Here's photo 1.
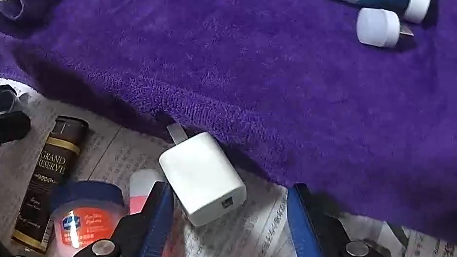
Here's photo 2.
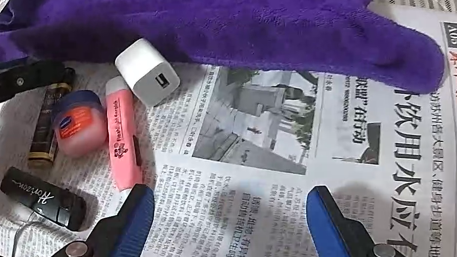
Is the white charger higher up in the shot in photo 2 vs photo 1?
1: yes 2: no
1
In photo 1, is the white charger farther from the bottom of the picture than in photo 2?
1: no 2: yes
1
